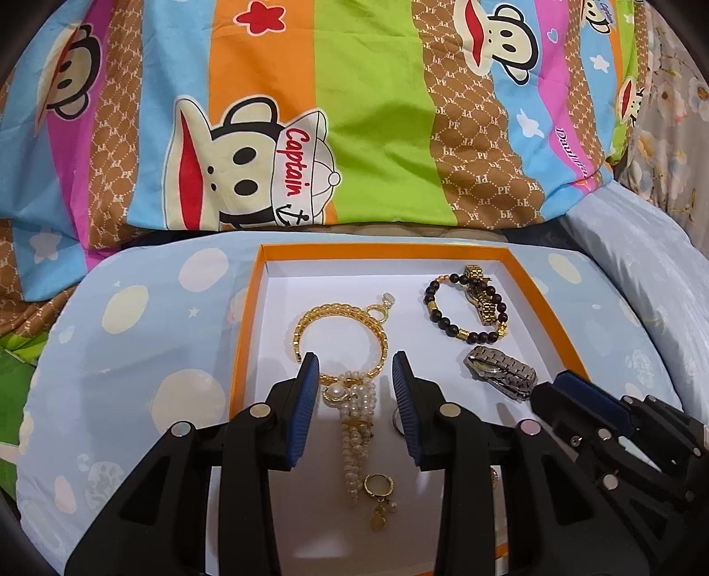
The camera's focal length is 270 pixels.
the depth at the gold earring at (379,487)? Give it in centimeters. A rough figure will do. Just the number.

11

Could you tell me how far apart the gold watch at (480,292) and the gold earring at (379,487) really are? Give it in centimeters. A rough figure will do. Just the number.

16

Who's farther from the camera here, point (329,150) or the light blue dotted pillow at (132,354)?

point (329,150)

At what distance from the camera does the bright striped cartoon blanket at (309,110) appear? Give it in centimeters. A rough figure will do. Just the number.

27

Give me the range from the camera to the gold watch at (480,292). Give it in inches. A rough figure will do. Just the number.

8

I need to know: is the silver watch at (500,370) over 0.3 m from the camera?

no

